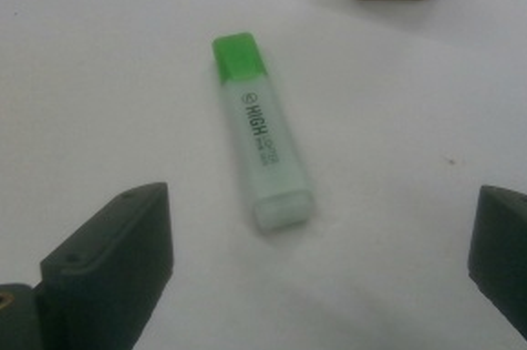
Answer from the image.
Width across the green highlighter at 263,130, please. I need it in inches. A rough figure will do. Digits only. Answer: 1
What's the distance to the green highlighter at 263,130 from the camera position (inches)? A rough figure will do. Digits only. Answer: 7
